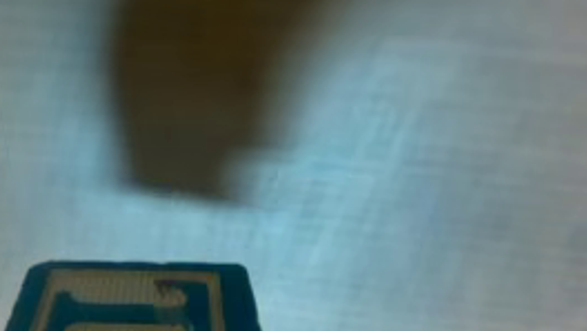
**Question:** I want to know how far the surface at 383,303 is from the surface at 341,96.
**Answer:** About 4.3 cm.

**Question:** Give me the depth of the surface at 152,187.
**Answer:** About 11.7 cm.

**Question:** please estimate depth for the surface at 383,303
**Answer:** About 13.2 cm.

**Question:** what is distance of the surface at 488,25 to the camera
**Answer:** About 10.0 cm.

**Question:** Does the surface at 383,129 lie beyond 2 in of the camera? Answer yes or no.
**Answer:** Yes.

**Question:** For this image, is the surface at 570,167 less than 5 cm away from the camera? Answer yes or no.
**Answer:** No.

